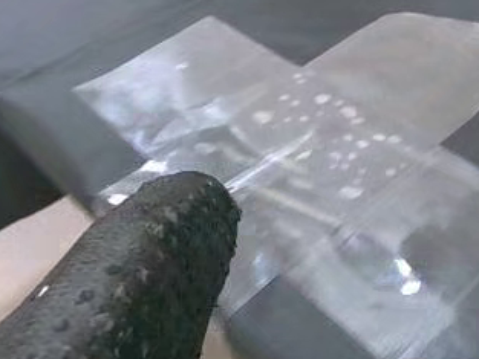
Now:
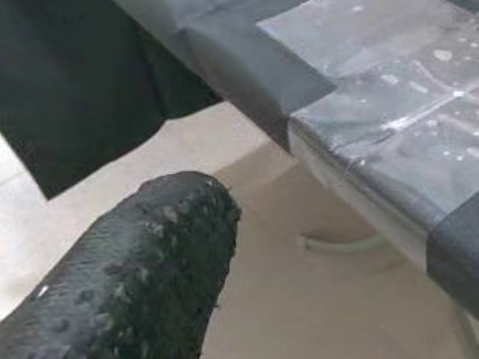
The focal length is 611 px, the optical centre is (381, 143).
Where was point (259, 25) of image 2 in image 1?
[75, 91]
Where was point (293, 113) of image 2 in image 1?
[100, 191]
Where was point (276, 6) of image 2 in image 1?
[97, 68]
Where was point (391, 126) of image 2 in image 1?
hidden
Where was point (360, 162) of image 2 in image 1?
hidden
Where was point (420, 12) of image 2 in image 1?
[245, 68]
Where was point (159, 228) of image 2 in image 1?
on the gripper
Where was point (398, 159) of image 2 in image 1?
hidden
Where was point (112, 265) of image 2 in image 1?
on the gripper
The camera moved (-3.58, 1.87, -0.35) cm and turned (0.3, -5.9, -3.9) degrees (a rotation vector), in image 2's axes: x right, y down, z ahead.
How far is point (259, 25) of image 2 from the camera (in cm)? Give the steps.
Same point in image 1: (75, 91)
Lens distortion: small
Corrected for the turn = (75, 91) rotated by (-0.3, 5.9, 3.9) degrees = (154, 79)
Parallax in x = 154 − 259 = -105 px
Pixels from centre = 154 − 381 = -227 px
Depth = (focal length × move right − pixels from centre × move ahead) / parallax = (611 × (-3.58) − (-227) × (-0.35)) / (-105) = (-2187.38 − 79.45) / (-105) = -2266.83 / (-105) = 21.6 cm
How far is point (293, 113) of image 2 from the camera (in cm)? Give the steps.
Same point in image 1: (100, 191)
Lens distortion: small
Corrected for the turn = (100, 191) rotated by (-0.3, 5.9, 3.9) degrees = (170, 176)
Parallax in x = 170 − 293 = -123 px
Pixels from centre = 170 − 381 = -211 px
Depth = (focal length × move right − pixels from centre × move ahead) / parallax = (611 × (-3.58) − (-211) × (-0.35)) / (-123) = (-2187.38 − 73.85) / (-123) = -2261.23 / (-123) = 18.4 cm
